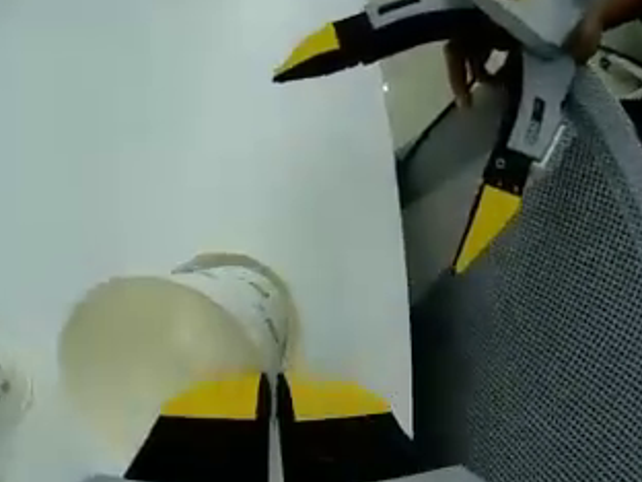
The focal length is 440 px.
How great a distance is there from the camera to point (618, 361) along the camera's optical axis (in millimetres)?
211

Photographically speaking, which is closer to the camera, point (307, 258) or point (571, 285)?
point (571, 285)

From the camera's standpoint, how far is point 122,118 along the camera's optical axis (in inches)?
13.22

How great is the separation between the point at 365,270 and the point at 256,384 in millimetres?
216

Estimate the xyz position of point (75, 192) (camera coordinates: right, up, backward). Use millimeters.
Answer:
(-191, 32, -300)

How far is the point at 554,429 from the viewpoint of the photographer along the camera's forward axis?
233mm

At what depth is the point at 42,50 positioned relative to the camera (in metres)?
0.353

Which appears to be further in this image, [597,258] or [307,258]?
[307,258]

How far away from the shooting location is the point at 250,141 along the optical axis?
349mm

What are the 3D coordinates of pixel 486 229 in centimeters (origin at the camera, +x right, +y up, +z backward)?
(8.5, 0.3, -21.4)

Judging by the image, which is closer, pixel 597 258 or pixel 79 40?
pixel 597 258

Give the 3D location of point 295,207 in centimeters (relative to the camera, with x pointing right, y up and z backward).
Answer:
(-2.0, 2.6, -33.1)

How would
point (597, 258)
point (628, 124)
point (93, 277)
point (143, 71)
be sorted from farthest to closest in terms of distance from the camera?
1. point (143, 71)
2. point (93, 277)
3. point (597, 258)
4. point (628, 124)

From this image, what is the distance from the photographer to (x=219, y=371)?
11.4 centimetres

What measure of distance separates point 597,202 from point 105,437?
28.7 centimetres

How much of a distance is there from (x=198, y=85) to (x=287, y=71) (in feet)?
0.491

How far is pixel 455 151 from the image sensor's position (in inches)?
13.02

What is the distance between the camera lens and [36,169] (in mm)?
300

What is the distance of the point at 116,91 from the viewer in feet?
1.139

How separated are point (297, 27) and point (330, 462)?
0.438m

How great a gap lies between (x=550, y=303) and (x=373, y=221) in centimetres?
14.9

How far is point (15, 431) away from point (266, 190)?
0.261 m

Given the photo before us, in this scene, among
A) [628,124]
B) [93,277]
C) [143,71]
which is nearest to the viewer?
[628,124]
